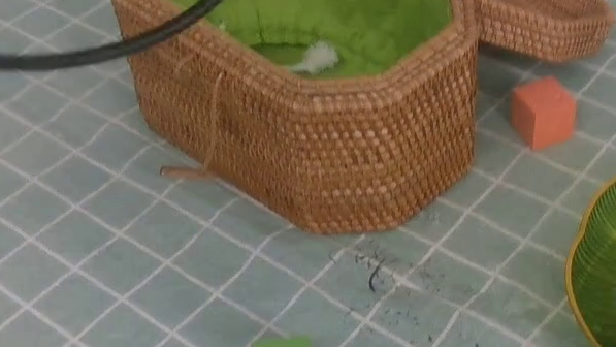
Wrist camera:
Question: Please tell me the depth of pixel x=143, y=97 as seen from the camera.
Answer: It's 732 millimeters away.

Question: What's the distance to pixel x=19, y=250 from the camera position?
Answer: Close to 678 millimeters.

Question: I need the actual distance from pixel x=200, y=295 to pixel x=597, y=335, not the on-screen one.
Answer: Approximately 259 millimeters.

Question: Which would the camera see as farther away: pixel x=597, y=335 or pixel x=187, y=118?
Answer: The farther one is pixel x=187, y=118.

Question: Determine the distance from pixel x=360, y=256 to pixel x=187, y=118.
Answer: Roughly 165 millimeters in a straight line.

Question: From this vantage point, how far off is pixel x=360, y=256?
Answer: Approximately 638 millimeters.

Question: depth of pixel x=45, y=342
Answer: 614 millimeters from the camera.

